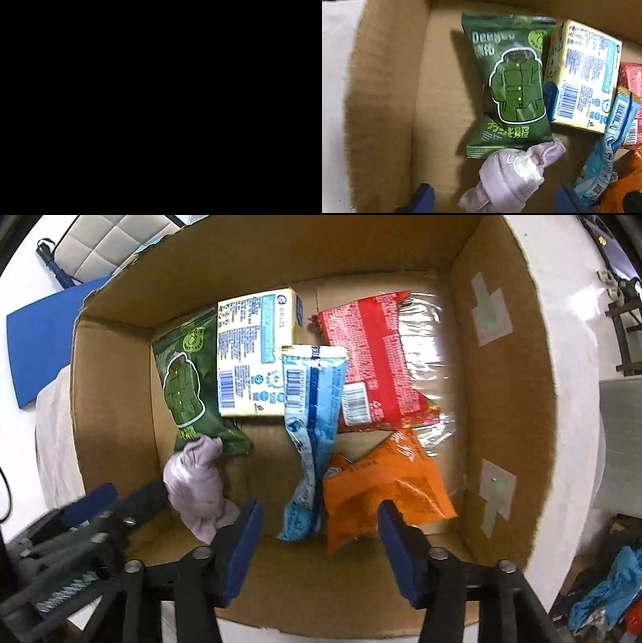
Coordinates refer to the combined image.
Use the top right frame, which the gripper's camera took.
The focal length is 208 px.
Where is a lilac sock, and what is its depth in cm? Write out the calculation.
Pixel: (508, 187)
Opposite edges: (481, 166), (532, 194)
Span in pixels = √((532 - 481)² + (194 - 166)²) = 58 px
Real span ≈ 4.4 cm
Distance from the camera = focal length · real span / span in pixels = 208 · 4.4 / 58 = 15.8 cm
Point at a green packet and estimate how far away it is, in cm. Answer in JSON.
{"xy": [509, 83], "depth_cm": 15.5}
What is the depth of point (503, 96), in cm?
15.6
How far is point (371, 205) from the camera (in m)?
0.113
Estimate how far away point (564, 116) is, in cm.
16.8
